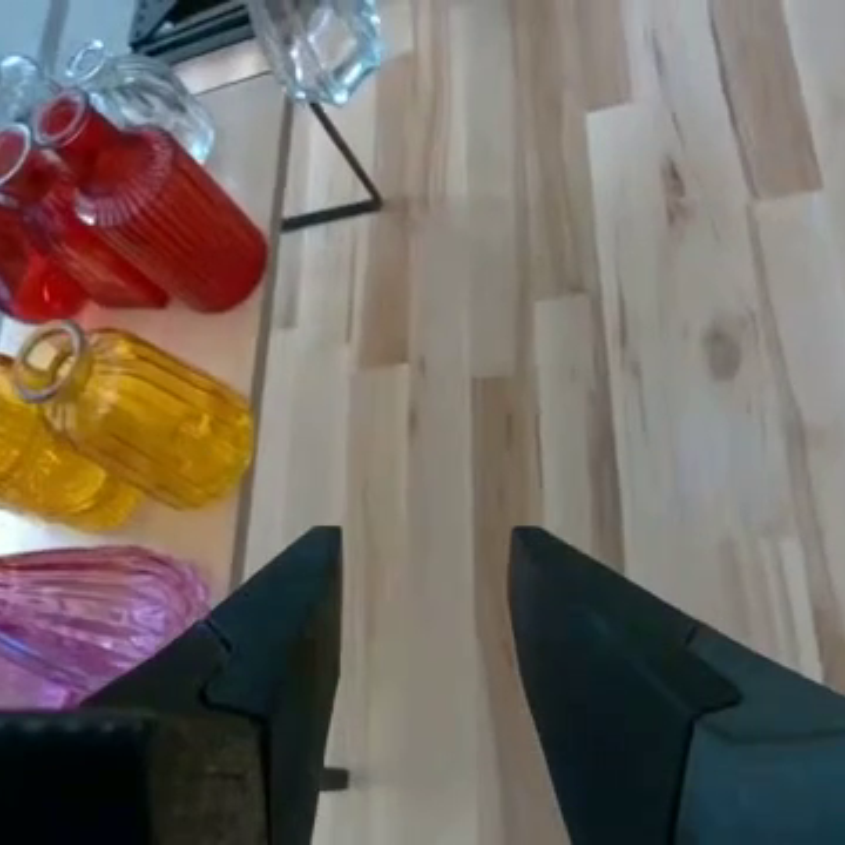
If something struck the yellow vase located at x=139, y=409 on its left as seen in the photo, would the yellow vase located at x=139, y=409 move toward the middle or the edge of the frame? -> the middle
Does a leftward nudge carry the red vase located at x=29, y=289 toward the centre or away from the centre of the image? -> away from the centre
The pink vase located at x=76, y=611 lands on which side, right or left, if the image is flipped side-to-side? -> right
